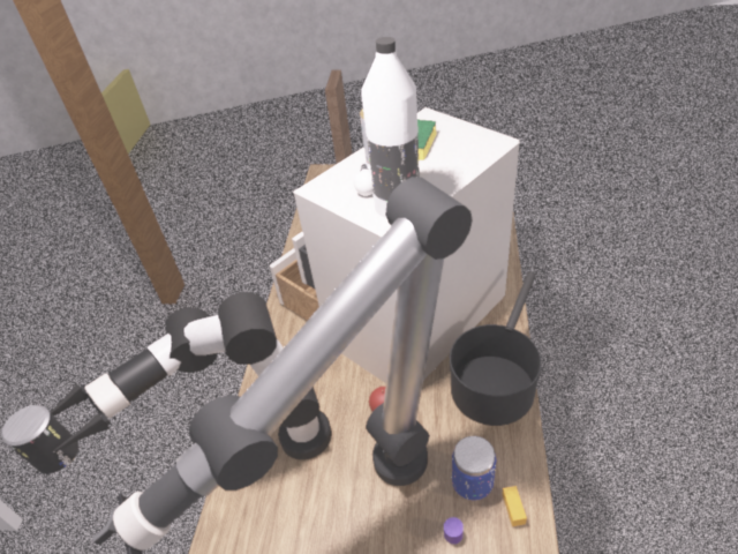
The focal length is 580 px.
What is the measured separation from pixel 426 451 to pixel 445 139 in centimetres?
66.8

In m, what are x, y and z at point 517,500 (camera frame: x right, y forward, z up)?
(0.288, 1.106, -0.433)

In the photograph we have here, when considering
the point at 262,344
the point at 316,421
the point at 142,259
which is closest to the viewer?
the point at 262,344

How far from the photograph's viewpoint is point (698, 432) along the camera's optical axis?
1987mm

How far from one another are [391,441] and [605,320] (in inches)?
64.07

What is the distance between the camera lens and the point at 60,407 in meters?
1.068

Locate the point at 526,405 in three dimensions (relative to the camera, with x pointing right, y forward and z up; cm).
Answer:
(34.3, 124.1, -28.1)

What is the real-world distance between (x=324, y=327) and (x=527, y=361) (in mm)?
686

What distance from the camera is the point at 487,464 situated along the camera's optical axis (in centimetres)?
107.9

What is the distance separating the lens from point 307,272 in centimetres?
136.9

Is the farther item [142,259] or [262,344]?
[142,259]

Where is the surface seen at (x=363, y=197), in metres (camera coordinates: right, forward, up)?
(-0.009, 1.123, 0.153)

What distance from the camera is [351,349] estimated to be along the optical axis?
54.99 inches

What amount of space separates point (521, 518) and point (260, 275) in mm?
1974

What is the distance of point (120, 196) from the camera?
231.8 centimetres

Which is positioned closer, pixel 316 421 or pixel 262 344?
pixel 262 344

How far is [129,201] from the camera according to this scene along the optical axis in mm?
2343

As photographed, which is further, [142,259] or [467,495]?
[142,259]

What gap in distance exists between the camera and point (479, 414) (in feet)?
4.085

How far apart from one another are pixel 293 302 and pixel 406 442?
56.9 cm

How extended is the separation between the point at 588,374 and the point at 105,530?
1844mm

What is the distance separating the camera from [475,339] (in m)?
1.347

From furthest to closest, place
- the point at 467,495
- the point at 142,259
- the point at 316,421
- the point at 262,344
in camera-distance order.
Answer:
the point at 142,259 → the point at 316,421 → the point at 467,495 → the point at 262,344
